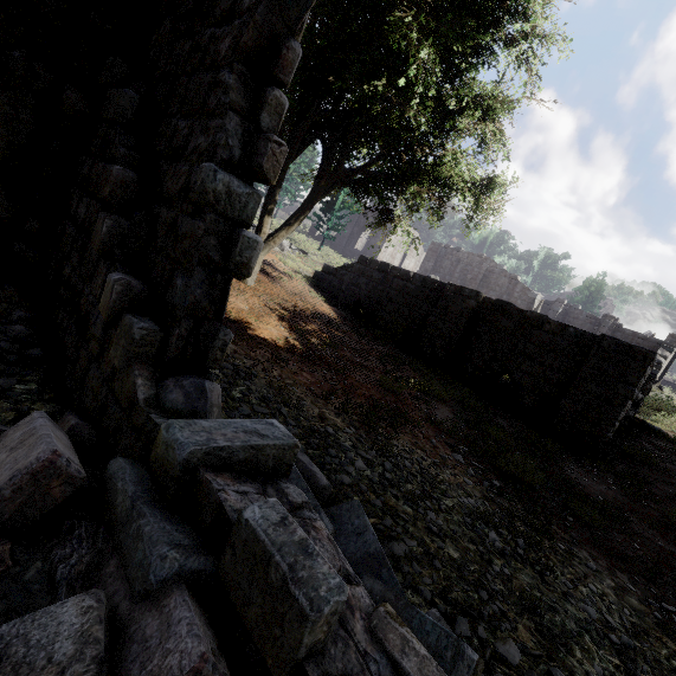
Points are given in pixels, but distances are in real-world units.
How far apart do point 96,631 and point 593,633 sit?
515cm

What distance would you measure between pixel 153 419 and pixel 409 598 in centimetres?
289

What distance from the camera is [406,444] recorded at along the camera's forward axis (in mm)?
6622

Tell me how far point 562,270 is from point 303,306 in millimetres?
70837

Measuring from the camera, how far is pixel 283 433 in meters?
2.54

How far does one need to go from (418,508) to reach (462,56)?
32.3 ft

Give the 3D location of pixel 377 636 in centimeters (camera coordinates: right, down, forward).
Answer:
(18, 138, 170)

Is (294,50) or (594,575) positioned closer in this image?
(294,50)

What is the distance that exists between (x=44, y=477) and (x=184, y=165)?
277 centimetres

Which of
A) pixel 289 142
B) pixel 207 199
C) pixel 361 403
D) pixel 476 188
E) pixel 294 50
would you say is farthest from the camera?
pixel 476 188

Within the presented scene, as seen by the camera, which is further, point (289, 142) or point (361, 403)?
point (289, 142)

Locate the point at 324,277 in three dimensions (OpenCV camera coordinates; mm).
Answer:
(-639, -2836, 18086)

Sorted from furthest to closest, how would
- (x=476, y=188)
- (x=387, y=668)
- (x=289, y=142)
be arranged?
1. (x=476, y=188)
2. (x=289, y=142)
3. (x=387, y=668)

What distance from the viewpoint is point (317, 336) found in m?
10.2

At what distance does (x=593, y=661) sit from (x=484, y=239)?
7634cm

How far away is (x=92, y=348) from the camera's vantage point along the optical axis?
346 centimetres

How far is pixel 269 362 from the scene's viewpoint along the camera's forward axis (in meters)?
7.04

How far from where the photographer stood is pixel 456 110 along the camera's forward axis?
9922mm

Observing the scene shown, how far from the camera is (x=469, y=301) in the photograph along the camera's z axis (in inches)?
517

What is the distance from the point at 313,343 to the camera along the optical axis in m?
9.50

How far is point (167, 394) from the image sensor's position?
9.07 feet

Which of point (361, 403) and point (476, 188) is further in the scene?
point (476, 188)

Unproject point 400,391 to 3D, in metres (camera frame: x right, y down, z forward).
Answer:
(1.46, 1.26, 8.88)
